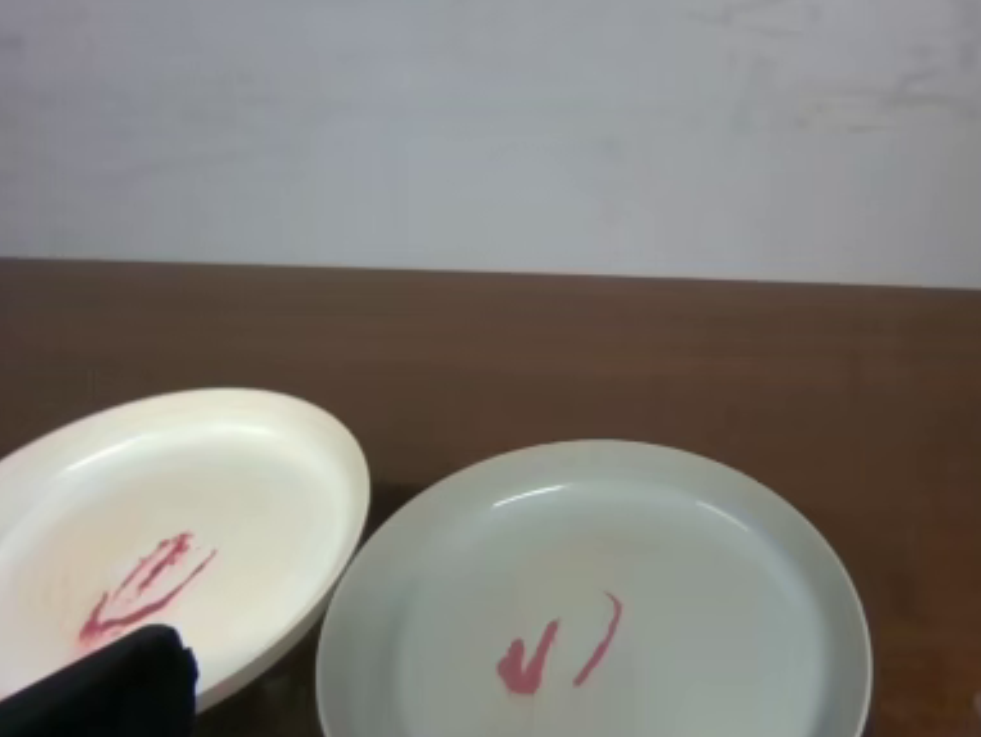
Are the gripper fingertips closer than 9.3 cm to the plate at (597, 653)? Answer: no
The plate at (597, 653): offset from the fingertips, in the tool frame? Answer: 0.3 cm right, then 15.0 cm down, then 16.1 cm forward
